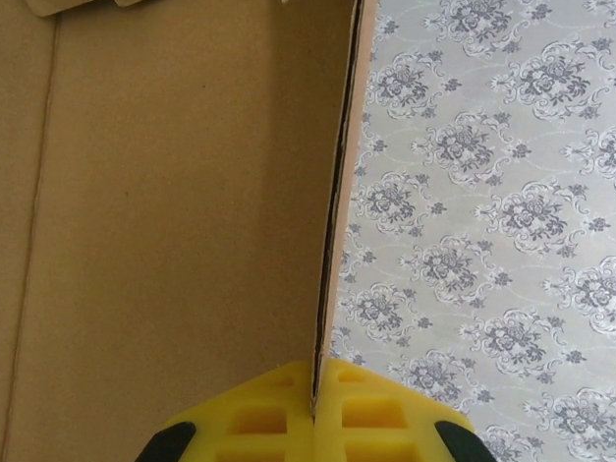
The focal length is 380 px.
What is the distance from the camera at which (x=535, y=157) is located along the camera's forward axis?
332mm

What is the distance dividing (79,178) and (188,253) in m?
0.066

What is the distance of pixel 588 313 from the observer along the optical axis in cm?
32.4

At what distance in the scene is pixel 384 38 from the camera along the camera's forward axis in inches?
15.08

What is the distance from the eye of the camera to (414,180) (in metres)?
0.381

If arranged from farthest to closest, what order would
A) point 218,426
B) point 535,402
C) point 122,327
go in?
point 535,402 → point 122,327 → point 218,426

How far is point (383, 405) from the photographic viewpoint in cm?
7.1

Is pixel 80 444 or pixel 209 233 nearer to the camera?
pixel 209 233

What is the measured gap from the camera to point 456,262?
36.9cm

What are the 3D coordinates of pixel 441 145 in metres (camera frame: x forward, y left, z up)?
(0.367, -0.128, 0.081)

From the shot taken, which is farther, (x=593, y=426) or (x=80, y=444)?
(x=593, y=426)

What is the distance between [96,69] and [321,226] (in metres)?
0.120

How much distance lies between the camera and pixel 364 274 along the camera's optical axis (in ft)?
1.353

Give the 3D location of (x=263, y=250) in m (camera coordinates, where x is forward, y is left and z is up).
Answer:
(0.123, 0.014, -0.006)

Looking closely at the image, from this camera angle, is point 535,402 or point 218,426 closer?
point 218,426

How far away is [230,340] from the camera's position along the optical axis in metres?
0.129

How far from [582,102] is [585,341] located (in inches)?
7.97

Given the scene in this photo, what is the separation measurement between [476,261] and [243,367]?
29.6 cm

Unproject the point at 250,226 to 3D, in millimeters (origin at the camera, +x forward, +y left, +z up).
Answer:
(125, 19, 1)

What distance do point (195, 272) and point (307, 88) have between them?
72 mm

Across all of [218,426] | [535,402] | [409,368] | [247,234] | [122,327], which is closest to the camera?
[218,426]

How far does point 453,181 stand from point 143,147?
298mm

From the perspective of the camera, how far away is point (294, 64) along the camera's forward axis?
0.119m
